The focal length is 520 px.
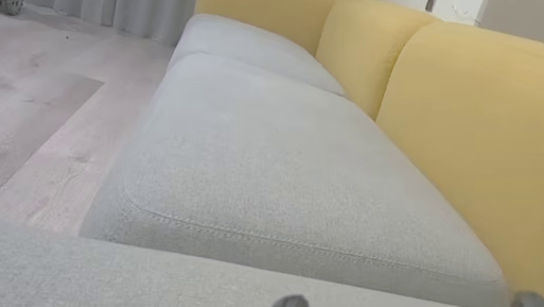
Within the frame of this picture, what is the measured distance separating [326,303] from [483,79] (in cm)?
79.3

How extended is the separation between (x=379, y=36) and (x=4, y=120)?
1.135 metres

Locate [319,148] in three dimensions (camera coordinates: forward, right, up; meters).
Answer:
(0.896, 0.080, 0.010)

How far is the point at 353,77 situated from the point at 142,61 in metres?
1.402

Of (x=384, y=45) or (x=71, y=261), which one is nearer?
(x=71, y=261)

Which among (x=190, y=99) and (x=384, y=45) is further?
(x=384, y=45)

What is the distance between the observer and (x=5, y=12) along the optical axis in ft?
10.157

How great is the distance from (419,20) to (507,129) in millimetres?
894

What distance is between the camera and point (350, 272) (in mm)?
619

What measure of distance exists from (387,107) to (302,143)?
0.756 m

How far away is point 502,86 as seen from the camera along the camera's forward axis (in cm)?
96.6

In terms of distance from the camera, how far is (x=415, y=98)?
1.375 metres

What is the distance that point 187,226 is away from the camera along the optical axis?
1.981 ft

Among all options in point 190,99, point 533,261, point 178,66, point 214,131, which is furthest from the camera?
point 178,66

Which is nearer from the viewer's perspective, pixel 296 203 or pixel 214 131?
pixel 296 203

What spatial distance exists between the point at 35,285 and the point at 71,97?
1809 mm

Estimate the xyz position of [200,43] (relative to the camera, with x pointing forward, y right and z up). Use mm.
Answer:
(1862, -210, 340)

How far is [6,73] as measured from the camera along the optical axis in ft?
7.015

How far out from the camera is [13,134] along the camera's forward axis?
160.2 cm

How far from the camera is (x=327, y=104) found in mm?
1359

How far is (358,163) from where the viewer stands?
35.25 inches

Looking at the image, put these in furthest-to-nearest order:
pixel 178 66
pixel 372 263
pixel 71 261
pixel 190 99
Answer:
pixel 178 66
pixel 190 99
pixel 372 263
pixel 71 261

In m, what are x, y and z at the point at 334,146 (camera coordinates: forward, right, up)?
(0.946, 0.110, 0.014)
